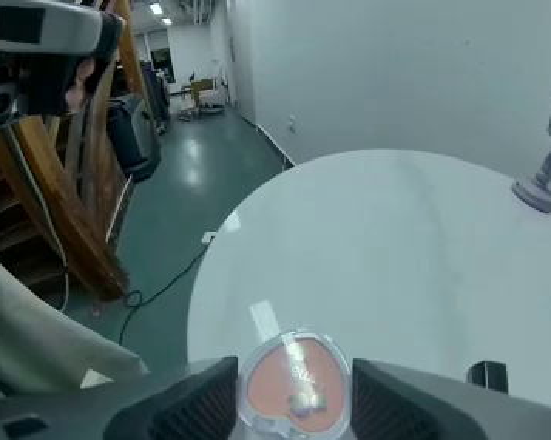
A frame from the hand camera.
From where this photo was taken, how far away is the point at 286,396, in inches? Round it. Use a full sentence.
The point at 286,396 lies at roughly 3 inches from the camera.
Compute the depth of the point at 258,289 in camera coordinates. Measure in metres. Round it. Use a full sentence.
From the lens, the point at 258,289 is about 0.17 metres away.
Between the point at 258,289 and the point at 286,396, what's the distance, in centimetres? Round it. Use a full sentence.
As the crow flies, the point at 258,289 to the point at 286,396 is 9 centimetres.
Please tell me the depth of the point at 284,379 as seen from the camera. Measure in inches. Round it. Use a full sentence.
Looking through the camera, the point at 284,379 is about 4 inches away.
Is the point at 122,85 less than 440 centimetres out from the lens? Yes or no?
yes
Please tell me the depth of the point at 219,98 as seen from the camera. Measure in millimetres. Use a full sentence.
The point at 219,98 sits 4115 millimetres from the camera.
